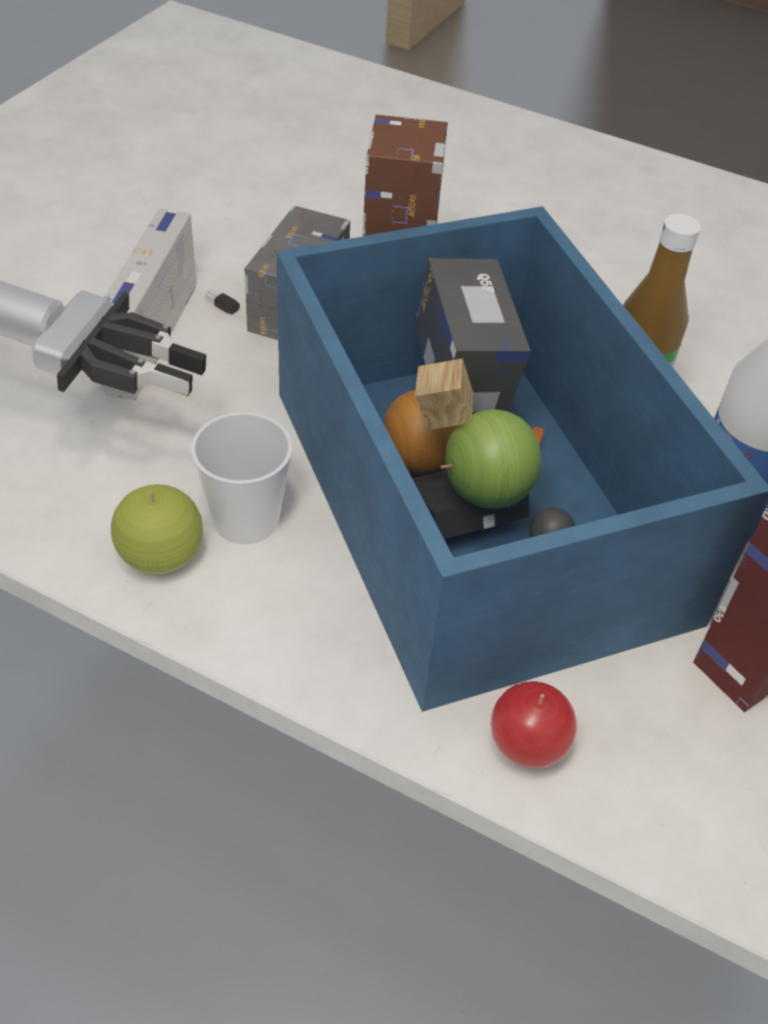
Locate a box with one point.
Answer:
(473,327)

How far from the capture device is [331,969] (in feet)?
4.33

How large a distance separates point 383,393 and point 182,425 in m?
0.20

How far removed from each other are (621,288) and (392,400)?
331mm

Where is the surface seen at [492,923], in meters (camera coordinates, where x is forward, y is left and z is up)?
(1.367, -0.136, -0.515)

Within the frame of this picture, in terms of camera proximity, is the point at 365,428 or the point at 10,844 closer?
the point at 365,428

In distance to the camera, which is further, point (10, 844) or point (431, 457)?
point (10, 844)

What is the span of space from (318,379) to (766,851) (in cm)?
50.3

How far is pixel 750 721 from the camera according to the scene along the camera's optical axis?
862 millimetres

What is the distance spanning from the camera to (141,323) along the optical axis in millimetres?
929

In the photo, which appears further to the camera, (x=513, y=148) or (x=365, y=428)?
(x=513, y=148)

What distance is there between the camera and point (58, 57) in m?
2.77

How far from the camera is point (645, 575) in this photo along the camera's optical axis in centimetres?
81.9

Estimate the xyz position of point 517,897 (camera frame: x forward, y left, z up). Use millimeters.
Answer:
(1391, -170, -491)

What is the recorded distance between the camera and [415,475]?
101.5 centimetres

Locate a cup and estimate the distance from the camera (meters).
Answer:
(243, 459), 0.959 meters

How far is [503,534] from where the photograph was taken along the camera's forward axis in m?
0.97

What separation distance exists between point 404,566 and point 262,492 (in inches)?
6.17

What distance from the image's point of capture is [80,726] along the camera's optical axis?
1517 millimetres
